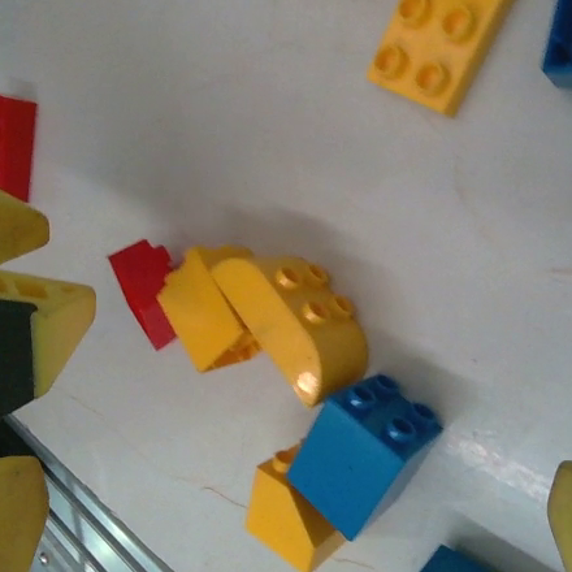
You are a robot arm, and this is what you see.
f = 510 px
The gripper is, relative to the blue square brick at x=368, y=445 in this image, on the left.
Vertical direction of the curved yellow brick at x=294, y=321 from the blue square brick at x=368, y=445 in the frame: up
